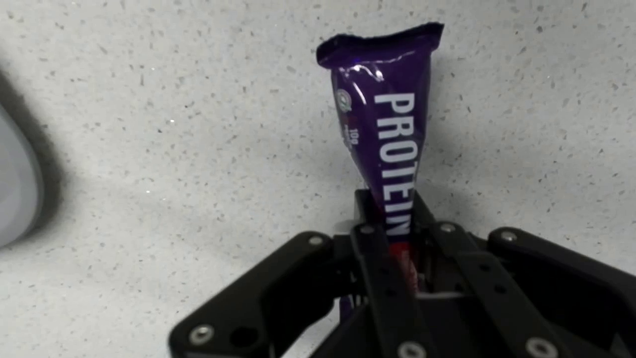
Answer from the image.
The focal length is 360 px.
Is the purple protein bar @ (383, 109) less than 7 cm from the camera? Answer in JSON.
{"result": false}
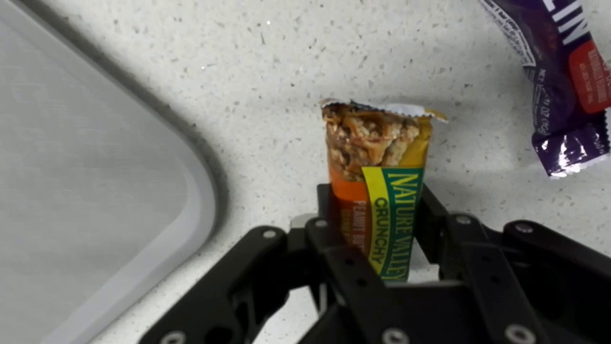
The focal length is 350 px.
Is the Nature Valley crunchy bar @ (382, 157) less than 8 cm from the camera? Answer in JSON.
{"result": false}
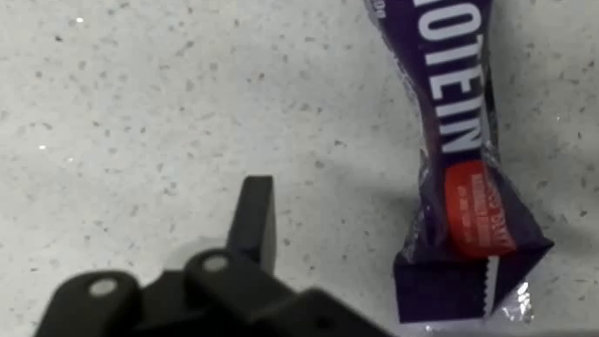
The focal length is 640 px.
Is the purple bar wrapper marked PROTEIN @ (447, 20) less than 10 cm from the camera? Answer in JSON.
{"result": false}
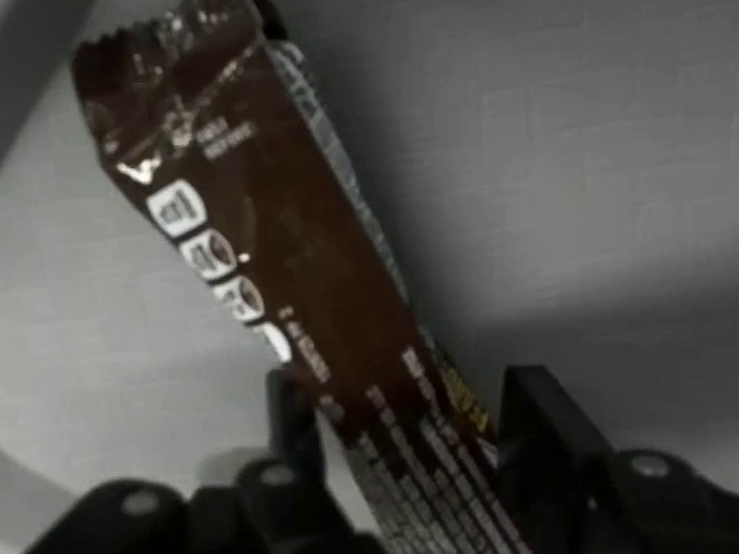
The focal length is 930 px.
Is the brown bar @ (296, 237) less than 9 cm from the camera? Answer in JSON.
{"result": false}
